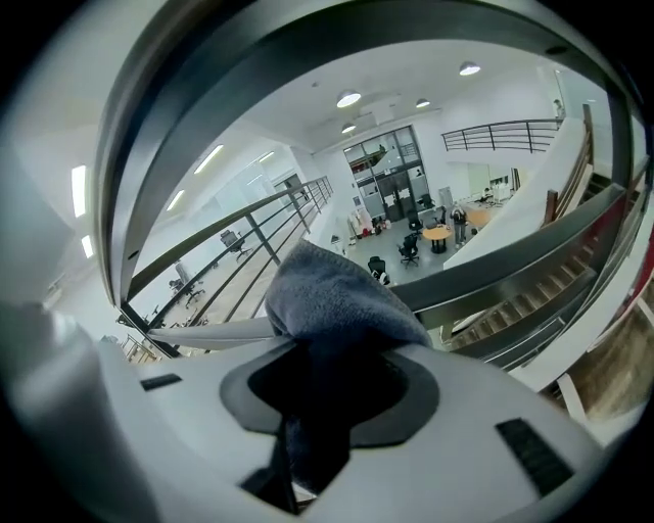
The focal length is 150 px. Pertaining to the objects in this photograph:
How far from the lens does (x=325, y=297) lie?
0.310 ft

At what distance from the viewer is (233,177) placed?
450.5 centimetres

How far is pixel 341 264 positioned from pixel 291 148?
5110 millimetres

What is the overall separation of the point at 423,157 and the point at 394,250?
4698 mm

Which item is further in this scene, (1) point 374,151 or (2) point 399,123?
(1) point 374,151

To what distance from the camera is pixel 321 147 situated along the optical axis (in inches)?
240.04

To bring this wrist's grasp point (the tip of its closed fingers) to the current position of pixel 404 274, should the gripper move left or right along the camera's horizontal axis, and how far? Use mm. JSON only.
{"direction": "right", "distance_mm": 2572}

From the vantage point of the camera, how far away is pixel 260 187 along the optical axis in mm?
4638

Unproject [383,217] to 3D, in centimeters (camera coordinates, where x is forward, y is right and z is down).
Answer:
(783.4, 302.3, -215.8)

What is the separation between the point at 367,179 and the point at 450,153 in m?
4.141

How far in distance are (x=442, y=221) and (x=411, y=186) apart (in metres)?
2.914

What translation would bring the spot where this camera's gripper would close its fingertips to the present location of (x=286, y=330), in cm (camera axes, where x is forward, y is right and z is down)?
(0.1, -2.4, 0.2)

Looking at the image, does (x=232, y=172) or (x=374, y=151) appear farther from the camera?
(x=374, y=151)

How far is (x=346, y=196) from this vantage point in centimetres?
740.6

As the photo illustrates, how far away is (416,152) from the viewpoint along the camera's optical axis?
6007mm

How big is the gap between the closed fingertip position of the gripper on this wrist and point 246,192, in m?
5.839

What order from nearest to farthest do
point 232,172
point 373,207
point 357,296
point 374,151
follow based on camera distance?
point 357,296
point 232,172
point 374,151
point 373,207

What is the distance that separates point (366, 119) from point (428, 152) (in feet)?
10.925

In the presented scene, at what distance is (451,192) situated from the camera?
236.57 inches

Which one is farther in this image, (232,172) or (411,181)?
(411,181)

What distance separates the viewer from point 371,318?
93 mm

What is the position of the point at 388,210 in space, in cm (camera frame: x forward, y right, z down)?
(764.0, 325.2, -245.3)

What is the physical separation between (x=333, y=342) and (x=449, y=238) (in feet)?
22.405

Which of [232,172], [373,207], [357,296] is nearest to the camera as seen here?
[357,296]

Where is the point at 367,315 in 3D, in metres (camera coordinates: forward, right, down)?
(0.093, 0.026, 0.037)

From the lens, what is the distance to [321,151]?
245.32 inches
